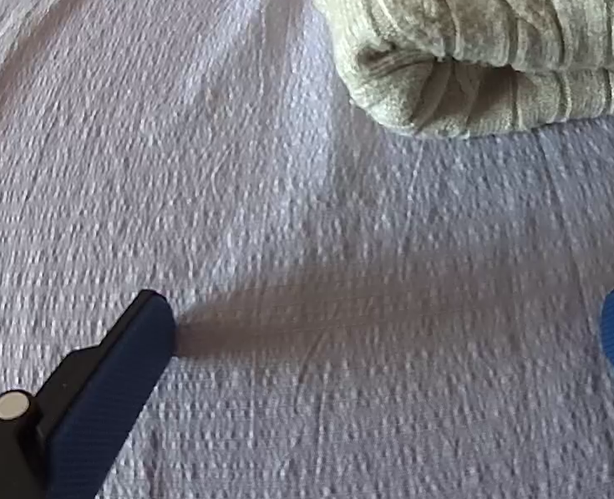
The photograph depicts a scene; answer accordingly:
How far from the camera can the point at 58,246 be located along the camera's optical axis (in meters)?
0.135

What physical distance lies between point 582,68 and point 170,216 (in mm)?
114

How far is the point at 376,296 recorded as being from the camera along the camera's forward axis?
118mm

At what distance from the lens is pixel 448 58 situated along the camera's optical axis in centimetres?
10.4

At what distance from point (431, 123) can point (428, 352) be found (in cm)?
5.7

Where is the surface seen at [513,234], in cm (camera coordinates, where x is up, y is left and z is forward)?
(0.3, -5.0, 11.9)

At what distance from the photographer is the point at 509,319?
11.1cm

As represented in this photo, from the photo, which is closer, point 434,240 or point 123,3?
point 434,240

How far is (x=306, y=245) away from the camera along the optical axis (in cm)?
12.6

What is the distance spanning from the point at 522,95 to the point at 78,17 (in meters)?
0.169

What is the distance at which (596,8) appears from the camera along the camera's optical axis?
0.093 metres

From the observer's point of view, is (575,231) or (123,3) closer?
(575,231)

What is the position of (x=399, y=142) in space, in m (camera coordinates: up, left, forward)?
(0.029, -0.025, 0.134)

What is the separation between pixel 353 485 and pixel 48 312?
0.089 metres

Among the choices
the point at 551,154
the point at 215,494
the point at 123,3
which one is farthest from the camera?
the point at 123,3

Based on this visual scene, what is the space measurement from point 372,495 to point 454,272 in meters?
0.055

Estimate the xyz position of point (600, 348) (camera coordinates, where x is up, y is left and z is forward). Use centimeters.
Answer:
(-2.6, -6.6, 10.4)

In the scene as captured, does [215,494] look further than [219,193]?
No

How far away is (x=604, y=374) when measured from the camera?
101 mm

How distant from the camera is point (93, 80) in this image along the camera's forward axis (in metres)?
0.160

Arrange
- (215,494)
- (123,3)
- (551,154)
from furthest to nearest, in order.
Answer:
(123,3), (551,154), (215,494)

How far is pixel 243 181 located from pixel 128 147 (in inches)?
1.60

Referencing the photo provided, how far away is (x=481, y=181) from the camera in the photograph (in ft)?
0.414
